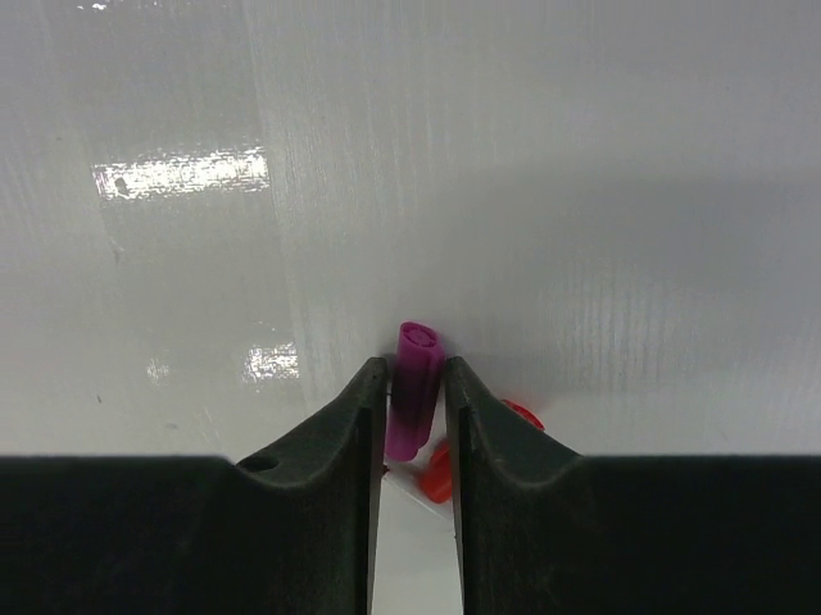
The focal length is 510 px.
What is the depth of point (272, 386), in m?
0.154
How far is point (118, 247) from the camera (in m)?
0.140
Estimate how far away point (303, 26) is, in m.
0.119
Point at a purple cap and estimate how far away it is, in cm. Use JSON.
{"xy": [420, 352], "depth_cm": 14.1}
